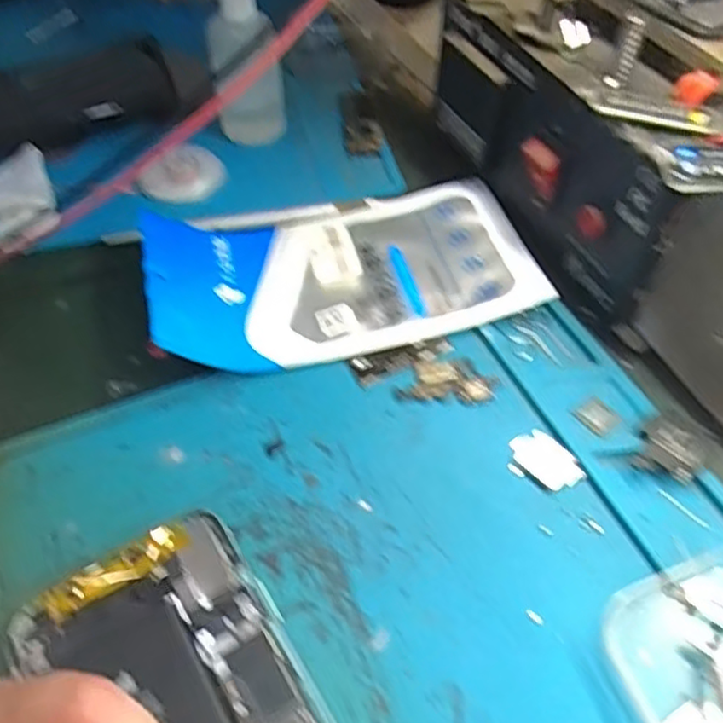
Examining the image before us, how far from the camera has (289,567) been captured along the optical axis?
9.13 inches

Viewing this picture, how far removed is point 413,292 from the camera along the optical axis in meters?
0.301

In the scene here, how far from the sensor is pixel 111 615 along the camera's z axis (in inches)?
8.66

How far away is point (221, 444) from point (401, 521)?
0.074 meters

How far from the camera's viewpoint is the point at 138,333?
0.293 metres

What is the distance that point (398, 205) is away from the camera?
1.117 ft

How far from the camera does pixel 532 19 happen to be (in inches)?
10.81

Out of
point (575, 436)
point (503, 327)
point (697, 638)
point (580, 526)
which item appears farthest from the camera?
point (503, 327)

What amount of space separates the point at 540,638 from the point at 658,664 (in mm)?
35

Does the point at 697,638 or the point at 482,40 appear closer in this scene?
the point at 697,638

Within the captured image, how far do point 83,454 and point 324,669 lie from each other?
12.3 cm

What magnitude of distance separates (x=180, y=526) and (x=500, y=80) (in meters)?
0.221

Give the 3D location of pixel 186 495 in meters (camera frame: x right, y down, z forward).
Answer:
(-0.064, 0.049, 0.247)

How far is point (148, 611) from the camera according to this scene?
8.75 inches

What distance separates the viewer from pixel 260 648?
0.210 meters

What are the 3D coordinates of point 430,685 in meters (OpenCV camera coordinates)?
(0.021, 0.099, 0.208)

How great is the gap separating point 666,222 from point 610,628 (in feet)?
0.456

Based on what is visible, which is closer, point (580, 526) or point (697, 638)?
point (697, 638)

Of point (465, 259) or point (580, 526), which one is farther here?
point (465, 259)

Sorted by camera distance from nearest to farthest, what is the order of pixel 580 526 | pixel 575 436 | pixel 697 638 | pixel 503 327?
pixel 697 638 < pixel 580 526 < pixel 575 436 < pixel 503 327

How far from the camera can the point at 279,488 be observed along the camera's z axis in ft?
0.814

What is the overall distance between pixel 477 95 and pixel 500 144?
2.4cm

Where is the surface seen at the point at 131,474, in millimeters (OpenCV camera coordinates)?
(-86, 42, 253)
